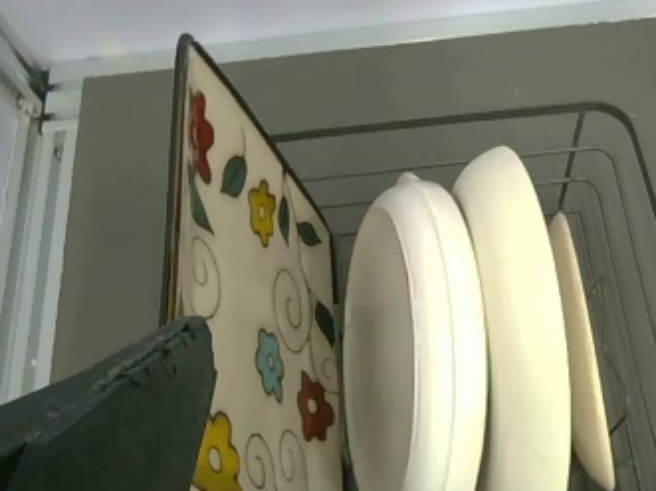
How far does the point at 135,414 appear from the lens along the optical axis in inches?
4.62

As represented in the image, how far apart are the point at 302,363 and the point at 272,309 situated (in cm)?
4.3

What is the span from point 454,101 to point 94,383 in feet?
1.68

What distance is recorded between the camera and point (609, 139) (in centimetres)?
55.4

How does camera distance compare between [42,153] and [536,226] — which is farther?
[42,153]

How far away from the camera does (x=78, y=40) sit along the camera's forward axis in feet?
2.18

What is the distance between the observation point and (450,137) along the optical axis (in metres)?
0.57

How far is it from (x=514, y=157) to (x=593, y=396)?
0.12m

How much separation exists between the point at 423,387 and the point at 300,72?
370 millimetres

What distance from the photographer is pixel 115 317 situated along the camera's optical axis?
55.2 centimetres

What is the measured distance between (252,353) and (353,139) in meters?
0.25

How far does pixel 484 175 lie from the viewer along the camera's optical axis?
35.5 centimetres

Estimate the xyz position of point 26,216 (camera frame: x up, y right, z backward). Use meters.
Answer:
(0.023, -0.233, -0.637)

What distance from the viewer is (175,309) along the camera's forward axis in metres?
0.31

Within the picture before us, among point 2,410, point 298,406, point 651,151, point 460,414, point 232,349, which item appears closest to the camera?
point 2,410

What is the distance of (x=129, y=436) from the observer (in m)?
0.12

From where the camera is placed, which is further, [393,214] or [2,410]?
[393,214]

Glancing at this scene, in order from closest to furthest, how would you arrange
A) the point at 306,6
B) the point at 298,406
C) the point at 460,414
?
the point at 460,414
the point at 298,406
the point at 306,6

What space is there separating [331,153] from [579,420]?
1.000 ft

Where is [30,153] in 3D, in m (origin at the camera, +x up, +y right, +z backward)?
(0.075, -0.239, -0.662)

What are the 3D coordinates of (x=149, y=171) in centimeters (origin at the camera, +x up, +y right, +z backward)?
(5.6, -13.2, -60.3)

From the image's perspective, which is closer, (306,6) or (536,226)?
(536,226)

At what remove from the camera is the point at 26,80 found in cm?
67.6
